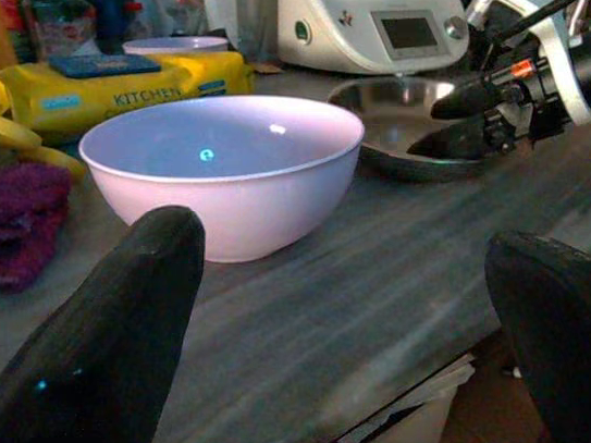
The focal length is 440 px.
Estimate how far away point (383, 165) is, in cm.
30.6
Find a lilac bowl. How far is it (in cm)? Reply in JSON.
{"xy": [223, 168], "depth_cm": 28.2}
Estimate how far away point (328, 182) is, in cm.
19.9
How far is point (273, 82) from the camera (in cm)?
64.1
